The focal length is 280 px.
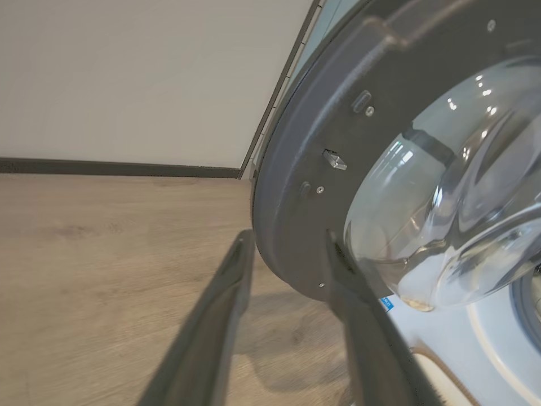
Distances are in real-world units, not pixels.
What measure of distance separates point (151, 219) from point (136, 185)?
0.149 metres

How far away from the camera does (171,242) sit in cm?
75.6

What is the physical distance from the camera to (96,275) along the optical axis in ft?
2.014

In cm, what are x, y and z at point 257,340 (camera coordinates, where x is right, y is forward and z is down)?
(-2.9, 61.5, 30.4)

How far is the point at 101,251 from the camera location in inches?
26.10

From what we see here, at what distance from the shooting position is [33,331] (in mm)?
485

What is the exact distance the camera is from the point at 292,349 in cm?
62.2

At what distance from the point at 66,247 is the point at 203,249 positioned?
0.309 m

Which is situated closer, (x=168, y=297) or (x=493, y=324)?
(x=493, y=324)

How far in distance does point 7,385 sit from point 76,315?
140 millimetres

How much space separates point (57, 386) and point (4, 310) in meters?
0.174

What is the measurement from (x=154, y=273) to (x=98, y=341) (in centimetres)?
18.2

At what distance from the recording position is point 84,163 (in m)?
0.786

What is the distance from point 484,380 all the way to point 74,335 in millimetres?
765

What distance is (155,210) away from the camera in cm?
82.5

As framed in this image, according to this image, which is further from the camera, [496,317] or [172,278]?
[172,278]

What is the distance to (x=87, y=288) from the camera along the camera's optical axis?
0.585 metres

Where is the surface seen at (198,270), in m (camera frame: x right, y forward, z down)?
(-0.183, 0.719, 0.172)

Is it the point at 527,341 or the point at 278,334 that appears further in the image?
the point at 278,334

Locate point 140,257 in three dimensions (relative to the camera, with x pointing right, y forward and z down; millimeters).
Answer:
(-317, 691, 133)

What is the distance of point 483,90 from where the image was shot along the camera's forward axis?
0.180m
